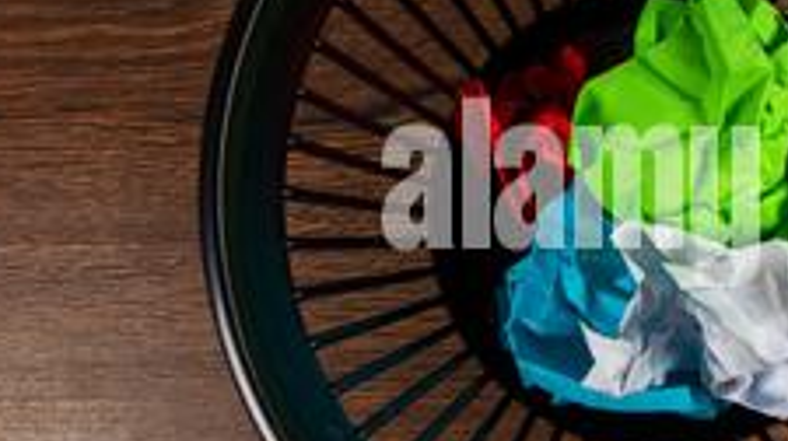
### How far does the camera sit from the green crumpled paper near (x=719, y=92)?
27.9 inches.

